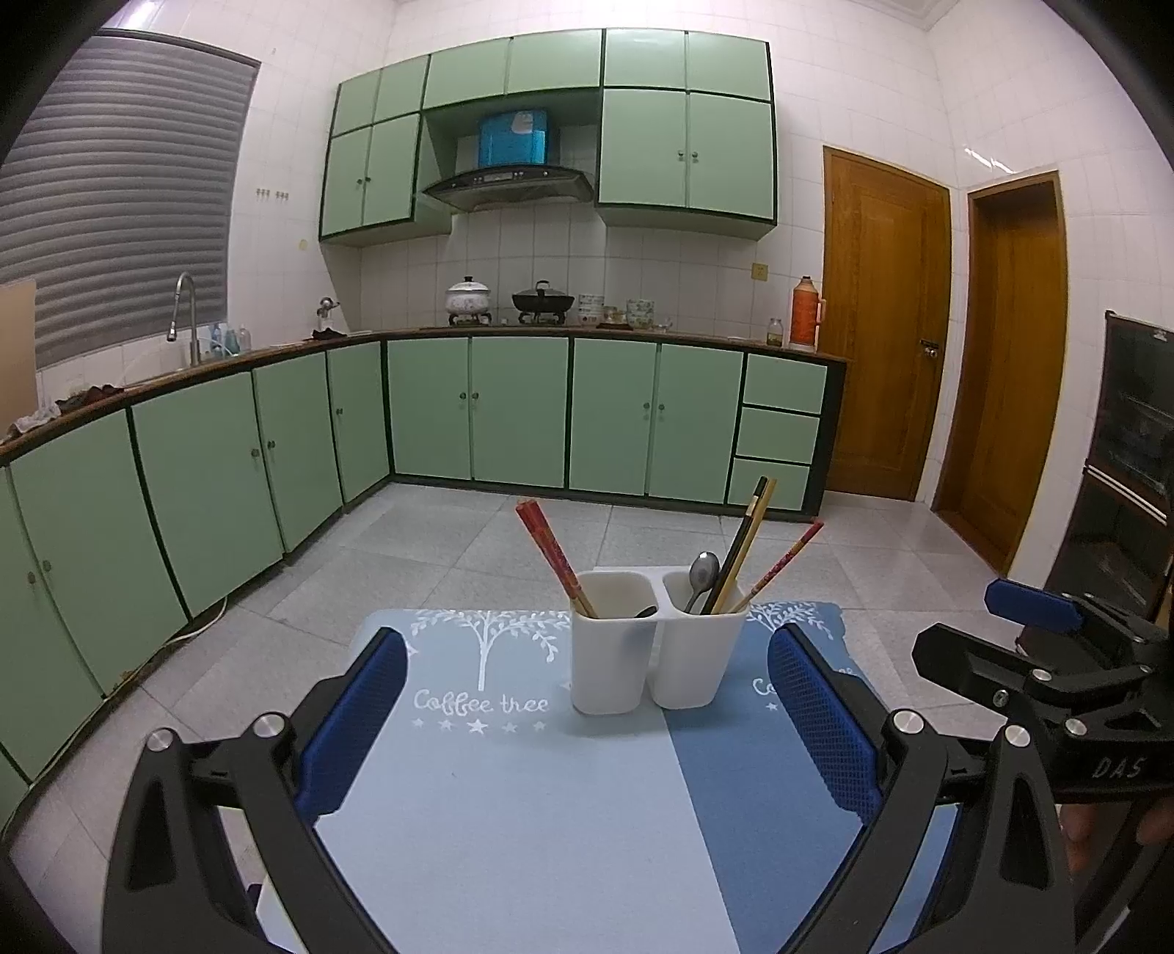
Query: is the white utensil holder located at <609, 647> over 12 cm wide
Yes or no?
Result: no
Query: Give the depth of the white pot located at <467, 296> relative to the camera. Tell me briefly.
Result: Depth: 200.1 cm.
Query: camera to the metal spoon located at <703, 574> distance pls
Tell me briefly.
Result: I'd estimate 40.6 cm.
